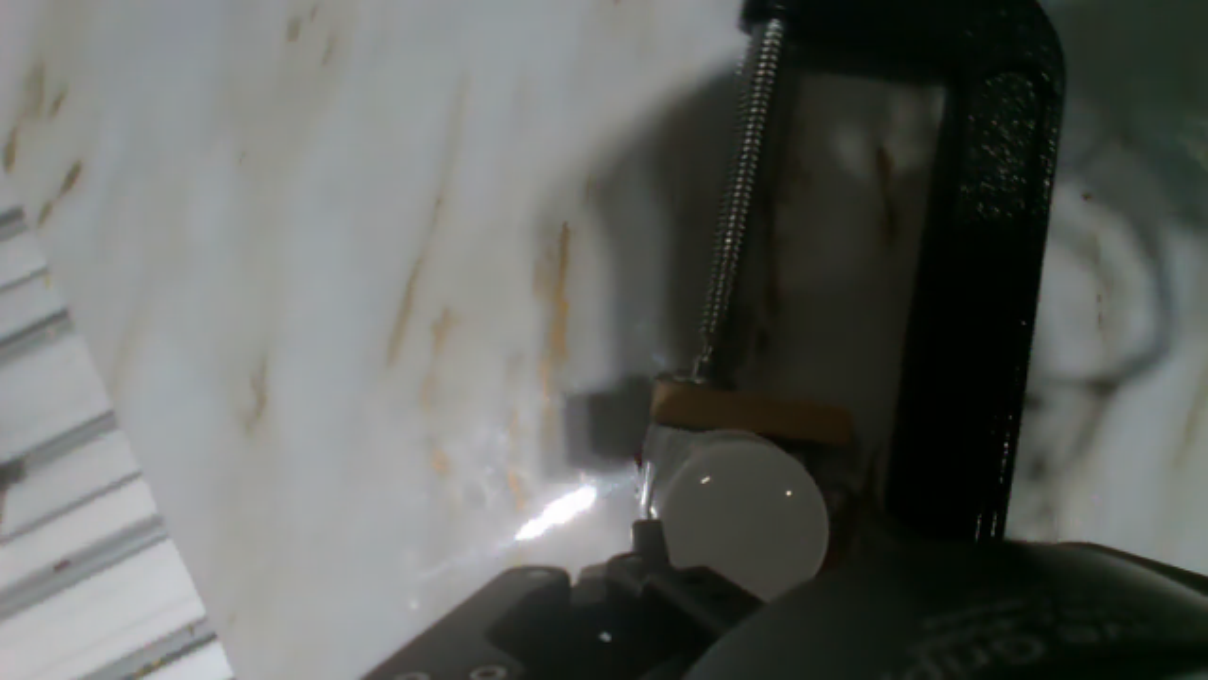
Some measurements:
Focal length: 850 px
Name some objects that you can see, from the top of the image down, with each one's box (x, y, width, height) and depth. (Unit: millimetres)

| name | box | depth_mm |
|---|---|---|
| white slatted panel | [0, 206, 232, 474] | 343 |
| brown wooden block | [651, 378, 202, 70] | 320 |
| white round cap | [653, 431, 176, 170] | 237 |

